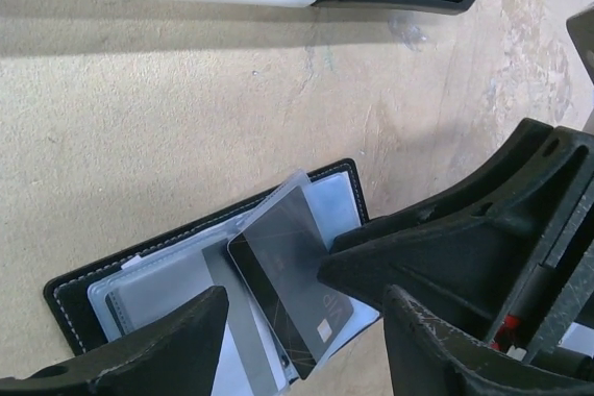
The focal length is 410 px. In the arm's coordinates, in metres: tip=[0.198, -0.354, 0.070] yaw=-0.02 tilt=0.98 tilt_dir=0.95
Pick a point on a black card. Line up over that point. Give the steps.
Black card: pixel (277, 253)
Going straight down, the gripper lands at: (244, 276)
Gap right in the image ~ 0.019 m
Gap up in the image ~ 0.008 m
Image right, in the arm's axes = (cos(yaw), sin(yaw)) = (cos(-0.02), sin(-0.02)) = (1.000, -0.020)
Image up, in the arm's axes = (-sin(yaw), cos(yaw)) = (0.020, 1.000)
Move = gap right * image right + gap up * image up = 0.019 * (1.000, -0.020) + 0.008 * (0.020, 1.000) = (0.019, 0.008) m
New position = tip + move = (0.198, -0.354) + (0.019, 0.008) = (0.217, -0.346) m
Distance to move = sqrt(0.019**2 + 0.008**2) = 0.021 m
Lined up to begin with (within 0.02 m)? 0.021 >= 0.02, so no
